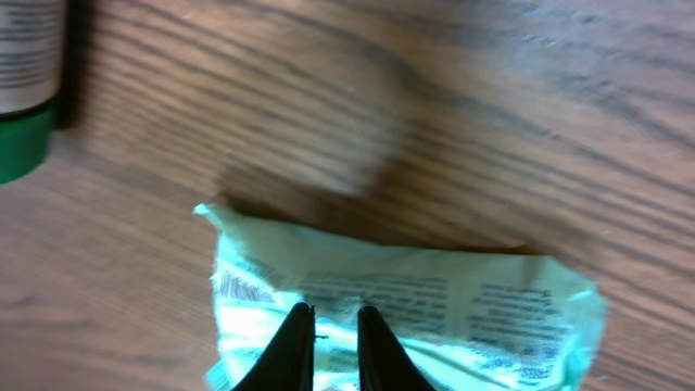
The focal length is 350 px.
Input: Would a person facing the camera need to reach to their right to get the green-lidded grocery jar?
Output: Yes
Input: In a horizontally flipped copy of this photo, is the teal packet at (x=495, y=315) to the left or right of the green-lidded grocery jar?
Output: Left
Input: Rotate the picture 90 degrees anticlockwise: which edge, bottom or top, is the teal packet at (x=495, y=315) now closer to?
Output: Top
